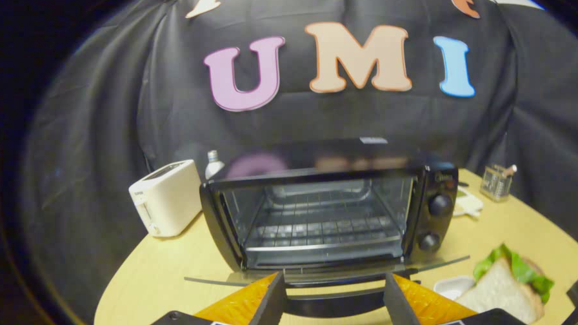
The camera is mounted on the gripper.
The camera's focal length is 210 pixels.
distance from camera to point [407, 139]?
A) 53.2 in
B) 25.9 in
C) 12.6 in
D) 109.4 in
B)
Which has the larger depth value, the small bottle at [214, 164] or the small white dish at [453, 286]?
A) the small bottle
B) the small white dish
A)
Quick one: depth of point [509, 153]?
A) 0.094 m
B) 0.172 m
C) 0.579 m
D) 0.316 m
C)
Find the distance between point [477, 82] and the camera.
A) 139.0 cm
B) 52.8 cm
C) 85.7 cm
B)
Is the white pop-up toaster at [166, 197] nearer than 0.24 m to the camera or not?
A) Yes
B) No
B)
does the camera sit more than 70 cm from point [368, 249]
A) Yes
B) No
B)
